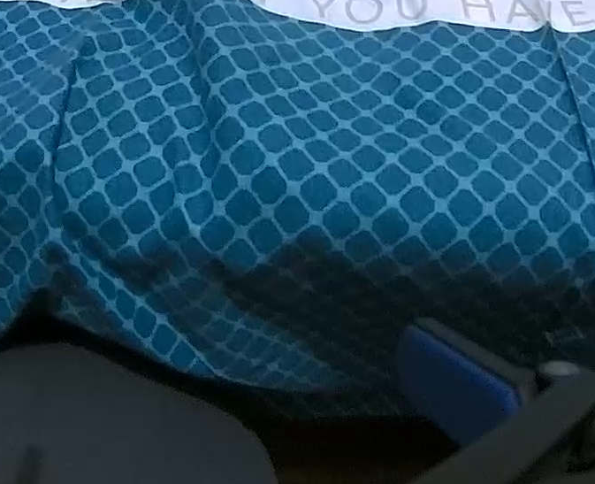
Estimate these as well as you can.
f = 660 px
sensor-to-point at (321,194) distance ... 22.8cm
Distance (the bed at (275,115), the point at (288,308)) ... 7.0cm
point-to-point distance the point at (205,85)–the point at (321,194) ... 6.3cm
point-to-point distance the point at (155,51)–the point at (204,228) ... 8.4cm
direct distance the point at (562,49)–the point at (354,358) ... 15.6cm
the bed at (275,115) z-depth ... 24.0cm
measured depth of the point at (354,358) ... 25.3cm
